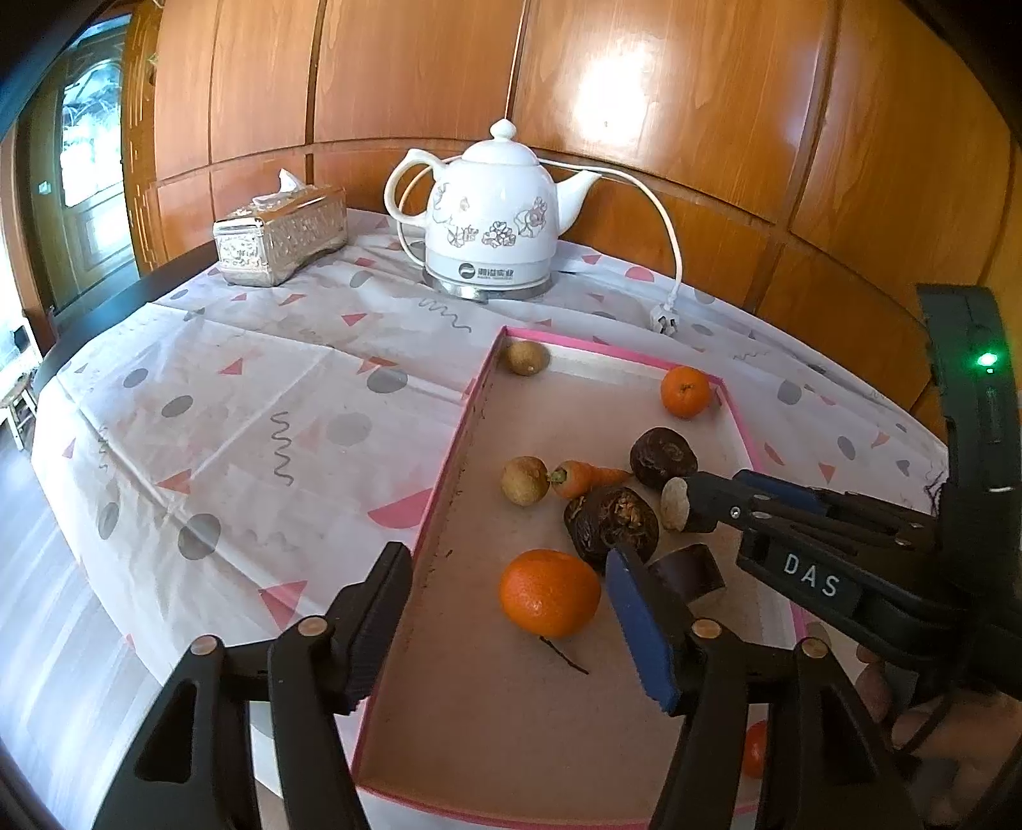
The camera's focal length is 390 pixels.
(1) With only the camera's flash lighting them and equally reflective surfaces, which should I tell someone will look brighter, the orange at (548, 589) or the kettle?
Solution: The orange
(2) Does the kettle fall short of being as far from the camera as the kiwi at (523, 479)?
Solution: No
